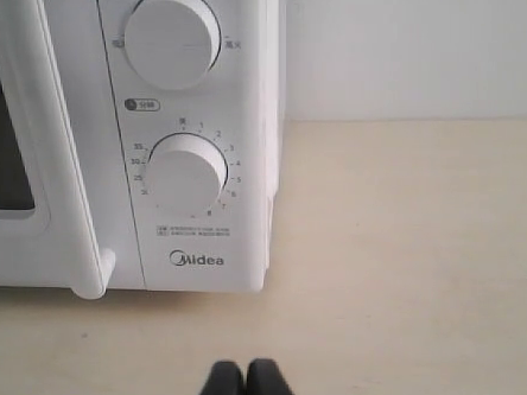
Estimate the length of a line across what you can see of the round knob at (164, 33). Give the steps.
Physical size: about 4.3 cm
Endpoints: (134, 13), (212, 65)
Apparent size = sqrt((212 - 134)^2 + (65 - 13)^2) = 94 px
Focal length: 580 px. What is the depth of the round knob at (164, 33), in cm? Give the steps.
Distance = focal length * physical size / apparent size = 580 * 4.3 / 94 = 26.5 cm
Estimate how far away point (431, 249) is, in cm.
45.1
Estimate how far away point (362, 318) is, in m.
0.390
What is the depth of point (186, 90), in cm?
30.7
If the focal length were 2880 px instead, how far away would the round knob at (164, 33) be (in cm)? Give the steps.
Distance = focal length * physical size / apparent size = 2880 * 4.3 / 94 = 131.7 cm
